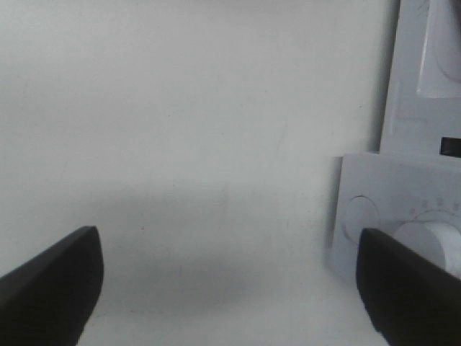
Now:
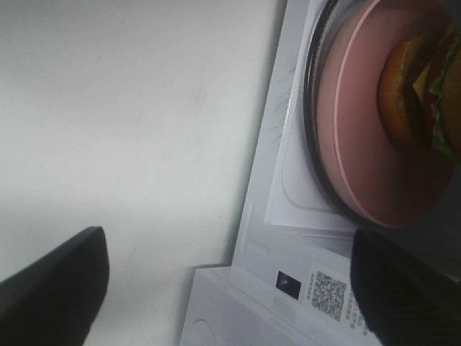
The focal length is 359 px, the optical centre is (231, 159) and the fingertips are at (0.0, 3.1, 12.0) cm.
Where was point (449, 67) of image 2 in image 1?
out of view
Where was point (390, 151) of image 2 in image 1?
out of view
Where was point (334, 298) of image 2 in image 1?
out of view
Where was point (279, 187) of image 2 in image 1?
[432, 59]
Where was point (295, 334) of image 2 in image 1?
out of view
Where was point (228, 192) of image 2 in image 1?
[367, 81]
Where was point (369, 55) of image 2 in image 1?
out of view
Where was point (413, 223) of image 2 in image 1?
out of view
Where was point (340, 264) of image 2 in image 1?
out of view
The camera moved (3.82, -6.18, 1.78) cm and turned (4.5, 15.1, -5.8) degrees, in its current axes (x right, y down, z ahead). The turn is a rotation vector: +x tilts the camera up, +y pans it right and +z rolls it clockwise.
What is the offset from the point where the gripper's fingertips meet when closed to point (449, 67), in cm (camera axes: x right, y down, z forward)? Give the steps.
In image 1: out of view, so can't triangulate
Estimated depth ≈ 26.9 cm
Right of the camera ≈ 16.1 cm
Down from the camera ≈ -6.8 cm
Offset = (right, down, depth) − fingertips = (16.1, -6.8, 26.9) − (0.0, 3.1, 12.0) = (16.1, -9.9, 14.9) cm
Between the fingers? no
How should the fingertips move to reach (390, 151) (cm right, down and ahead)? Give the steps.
In image 1: out of view, so can't triangulate
Estimated depth ≈ 33.9 cm
Right of the camera = (x − centre x) × depth ÷ focal length = (390 − 231) × 33.9 ÷ 359 = 15.0 cm
Down from the camera = (y − centre y) × depth ÷ focal length = (151 − 159) × 33.9 ÷ 359 = -0.8 cm
Offset = (right, down, depth) − fingertips = (15.0, -0.8, 33.9) − (0.0, 3.1, 12.0) = (15.0, -3.9, 21.9) cm
Between the fingers? no
